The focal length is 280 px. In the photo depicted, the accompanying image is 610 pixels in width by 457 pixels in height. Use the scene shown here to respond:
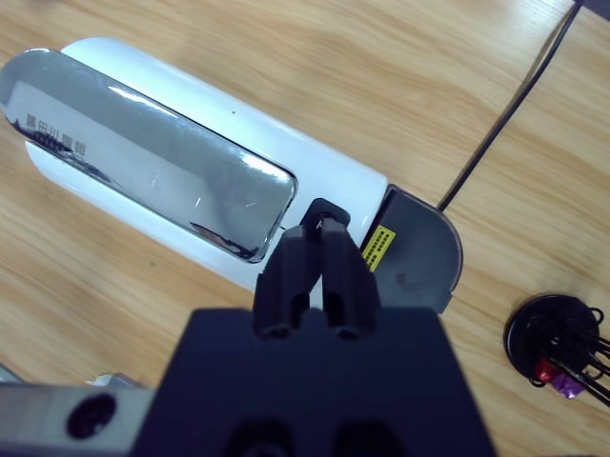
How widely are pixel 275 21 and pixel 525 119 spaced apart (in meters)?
0.318

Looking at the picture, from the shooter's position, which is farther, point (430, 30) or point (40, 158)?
point (430, 30)

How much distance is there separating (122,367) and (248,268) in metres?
0.383

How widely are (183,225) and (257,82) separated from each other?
0.910 feet

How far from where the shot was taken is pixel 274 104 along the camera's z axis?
13.80 inches

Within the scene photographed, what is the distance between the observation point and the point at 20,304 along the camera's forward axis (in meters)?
0.408

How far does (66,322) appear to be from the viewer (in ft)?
1.319

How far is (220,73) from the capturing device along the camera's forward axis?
1.157 ft

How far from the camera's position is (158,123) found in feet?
0.463

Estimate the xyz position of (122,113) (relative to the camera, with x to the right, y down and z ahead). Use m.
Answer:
(-0.096, -0.064, 0.141)

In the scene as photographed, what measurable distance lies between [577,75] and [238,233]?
427 millimetres

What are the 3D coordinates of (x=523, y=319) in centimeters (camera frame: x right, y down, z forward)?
(25.1, 9.3, 33.5)

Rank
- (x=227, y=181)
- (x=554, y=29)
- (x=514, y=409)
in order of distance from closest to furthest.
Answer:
(x=227, y=181)
(x=554, y=29)
(x=514, y=409)

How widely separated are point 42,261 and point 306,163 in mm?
465

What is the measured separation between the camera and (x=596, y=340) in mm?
316

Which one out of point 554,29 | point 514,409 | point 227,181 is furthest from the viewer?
point 514,409

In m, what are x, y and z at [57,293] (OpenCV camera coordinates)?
(-0.366, 0.075, 0.399)

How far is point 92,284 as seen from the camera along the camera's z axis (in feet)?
1.287

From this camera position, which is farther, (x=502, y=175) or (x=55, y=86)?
(x=502, y=175)

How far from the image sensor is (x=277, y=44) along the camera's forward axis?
1.129 ft

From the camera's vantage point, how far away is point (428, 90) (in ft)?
1.090

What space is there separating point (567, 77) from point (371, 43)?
23.0 cm

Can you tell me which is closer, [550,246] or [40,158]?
[40,158]
